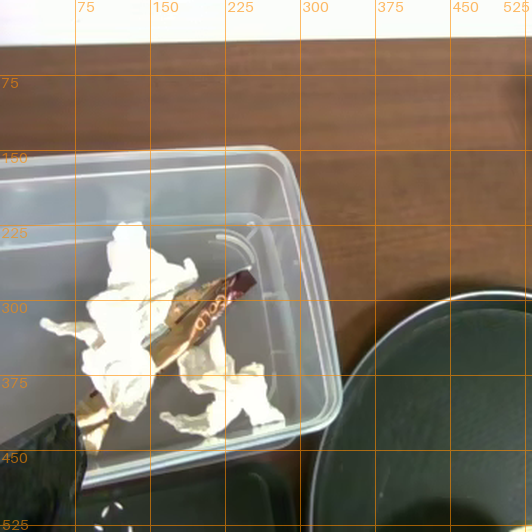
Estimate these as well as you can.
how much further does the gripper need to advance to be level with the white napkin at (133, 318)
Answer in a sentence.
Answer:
Ignoring sideways offset, the white napkin at (133, 318) is ahead of the fingertips along the gripper's pointing direction by 0.209 m.
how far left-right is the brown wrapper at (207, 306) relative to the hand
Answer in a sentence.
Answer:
The off-center distance of the brown wrapper at (207, 306) from the gripper centerline is 0.081 m left.
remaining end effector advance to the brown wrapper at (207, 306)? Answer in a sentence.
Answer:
Ignoring sideways offset, the brown wrapper at (207, 306) is ahead of the fingertips along the gripper's pointing direction by 0.230 m.
